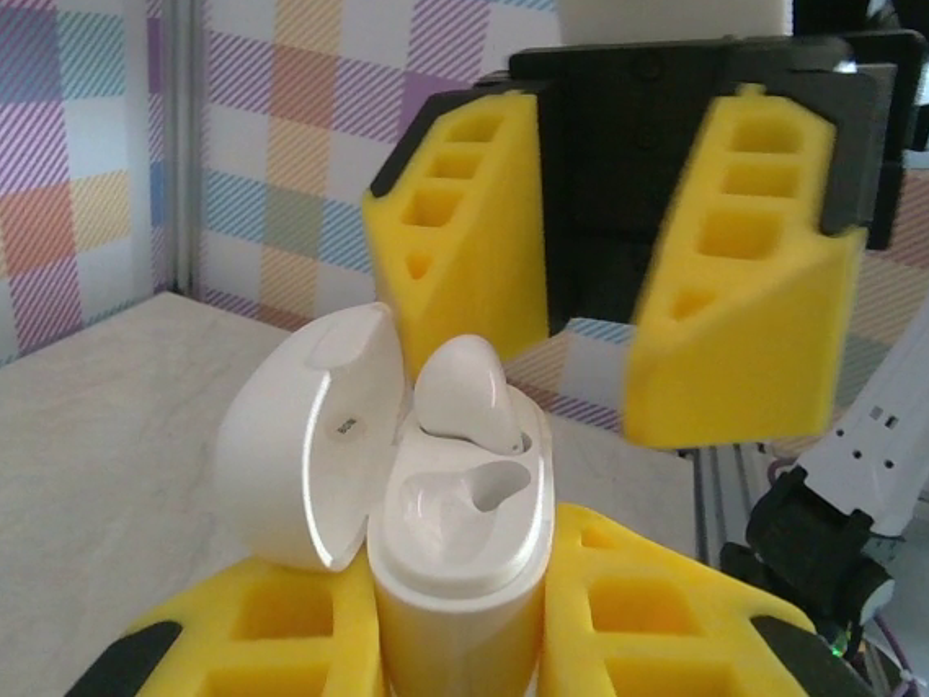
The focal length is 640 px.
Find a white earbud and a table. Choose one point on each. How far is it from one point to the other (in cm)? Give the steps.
White earbud: pixel (467, 392), depth ≈ 8.5 cm
Table: pixel (59, 452), depth ≈ 55.9 cm
Offset across the image ≈ 37.1 cm
Depth offset = 55.9 - 8.5 = 47.4 cm
Total distance = sqrt(offset across the image^2 + depth offset^2) = sqrt(37.1^2 + 47.4^2) = 60.2 cm
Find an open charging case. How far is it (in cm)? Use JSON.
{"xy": [454, 559], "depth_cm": 6.6}
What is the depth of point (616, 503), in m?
0.629
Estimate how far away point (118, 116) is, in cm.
75.7
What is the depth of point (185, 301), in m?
0.860
